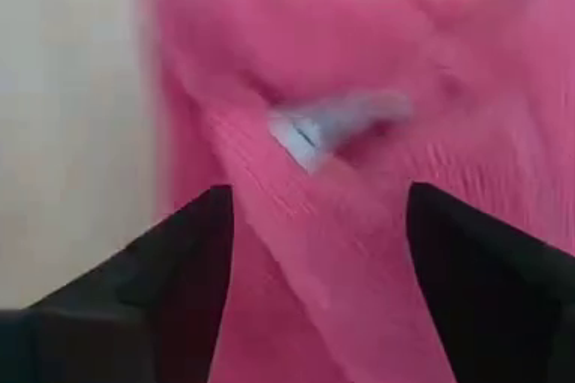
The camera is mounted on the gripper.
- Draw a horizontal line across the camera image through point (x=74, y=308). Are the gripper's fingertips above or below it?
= above
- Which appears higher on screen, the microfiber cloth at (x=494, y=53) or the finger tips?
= the microfiber cloth at (x=494, y=53)
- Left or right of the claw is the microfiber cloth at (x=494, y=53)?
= right
